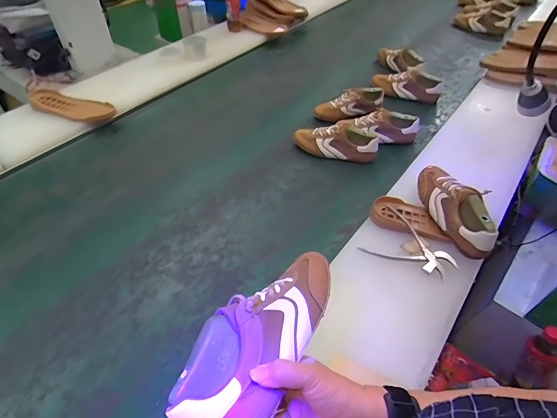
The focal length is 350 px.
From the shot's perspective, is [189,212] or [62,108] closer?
[189,212]

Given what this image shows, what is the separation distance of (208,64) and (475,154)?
107.4cm

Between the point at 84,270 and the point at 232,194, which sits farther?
the point at 232,194

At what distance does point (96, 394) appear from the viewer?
595 mm

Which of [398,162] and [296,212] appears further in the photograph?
[398,162]

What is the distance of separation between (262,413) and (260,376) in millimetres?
32

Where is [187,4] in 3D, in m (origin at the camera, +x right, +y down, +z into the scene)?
(-0.443, -1.000, 1.714)

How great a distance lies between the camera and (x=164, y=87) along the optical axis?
135.5 centimetres

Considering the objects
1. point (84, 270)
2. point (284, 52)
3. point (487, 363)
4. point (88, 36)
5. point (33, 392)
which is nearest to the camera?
point (33, 392)

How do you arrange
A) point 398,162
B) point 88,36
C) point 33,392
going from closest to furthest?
point 33,392 → point 398,162 → point 88,36

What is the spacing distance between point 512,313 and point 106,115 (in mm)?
1220

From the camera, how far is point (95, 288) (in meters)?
0.740

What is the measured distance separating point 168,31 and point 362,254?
5.513ft

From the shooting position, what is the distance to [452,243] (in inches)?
29.57

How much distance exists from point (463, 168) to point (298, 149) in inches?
29.45

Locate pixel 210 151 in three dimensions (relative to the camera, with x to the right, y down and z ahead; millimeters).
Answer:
(-195, -166, 1008)

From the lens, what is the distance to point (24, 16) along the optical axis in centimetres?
125.6

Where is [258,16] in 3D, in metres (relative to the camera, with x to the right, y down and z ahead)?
(-0.099, -0.936, 1.708)

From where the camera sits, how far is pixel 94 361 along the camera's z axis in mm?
631

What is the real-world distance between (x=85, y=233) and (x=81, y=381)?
36.3 cm

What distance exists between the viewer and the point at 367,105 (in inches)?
47.53

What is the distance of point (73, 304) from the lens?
715mm

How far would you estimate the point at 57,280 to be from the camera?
762 mm
